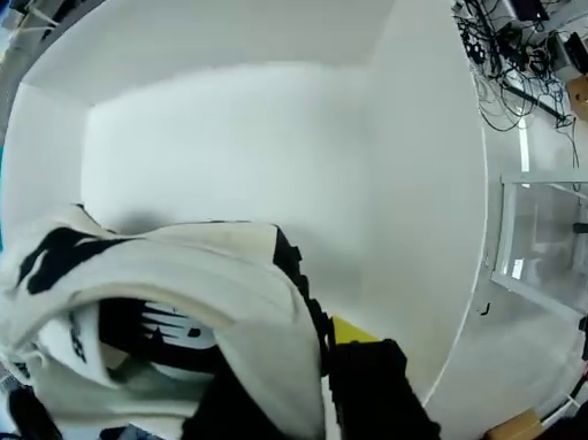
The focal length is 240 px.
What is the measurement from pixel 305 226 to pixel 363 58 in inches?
6.66

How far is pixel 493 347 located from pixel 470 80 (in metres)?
1.705

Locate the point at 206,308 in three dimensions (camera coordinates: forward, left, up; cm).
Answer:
(7.1, 2.9, -2.8)

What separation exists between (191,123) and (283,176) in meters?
0.112

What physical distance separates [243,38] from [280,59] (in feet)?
0.156

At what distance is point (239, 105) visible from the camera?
0.210 metres

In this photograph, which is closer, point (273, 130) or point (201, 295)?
point (201, 295)

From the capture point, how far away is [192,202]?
0.221 meters

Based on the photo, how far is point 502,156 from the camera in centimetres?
88.0

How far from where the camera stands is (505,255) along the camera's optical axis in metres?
0.870

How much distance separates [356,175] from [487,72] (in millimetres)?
1422

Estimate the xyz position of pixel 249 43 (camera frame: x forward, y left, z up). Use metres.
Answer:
(0.168, 0.042, 0.155)

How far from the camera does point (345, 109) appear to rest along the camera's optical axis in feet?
0.659

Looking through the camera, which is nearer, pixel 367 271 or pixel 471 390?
pixel 367 271

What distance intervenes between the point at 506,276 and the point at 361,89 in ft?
4.147

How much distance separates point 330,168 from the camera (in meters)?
0.207

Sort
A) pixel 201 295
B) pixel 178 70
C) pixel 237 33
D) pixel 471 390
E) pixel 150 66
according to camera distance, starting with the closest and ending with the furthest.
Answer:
pixel 201 295 < pixel 237 33 < pixel 150 66 < pixel 178 70 < pixel 471 390

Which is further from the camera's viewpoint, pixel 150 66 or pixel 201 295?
pixel 150 66

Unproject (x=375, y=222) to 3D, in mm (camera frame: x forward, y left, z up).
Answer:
(194, -68, -2)

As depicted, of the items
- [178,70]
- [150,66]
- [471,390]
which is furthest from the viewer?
[471,390]

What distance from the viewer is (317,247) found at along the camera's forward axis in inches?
8.40

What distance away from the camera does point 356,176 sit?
20.5cm

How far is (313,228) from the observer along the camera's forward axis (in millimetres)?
212
